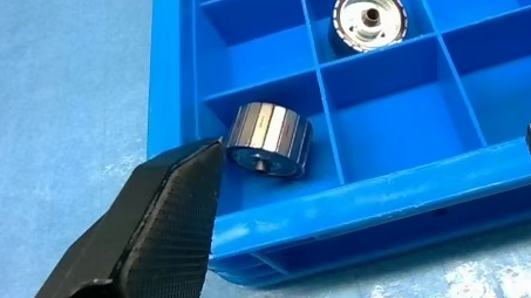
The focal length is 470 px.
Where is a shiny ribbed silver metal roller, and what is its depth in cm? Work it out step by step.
Location: (269, 141)
Edge pixels: (231, 130), (308, 149)
Size in the image = sqrt((308 - 231)^2 + (149 - 130)^2) = 79 px
Physical size ≈ 3.4 cm
Distance from the camera = focal length * physical size / size in the image = 470 * 3.4 / 79 = 20.2 cm
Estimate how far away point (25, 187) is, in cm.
25.5
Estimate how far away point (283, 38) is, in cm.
25.4
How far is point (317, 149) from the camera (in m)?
0.215
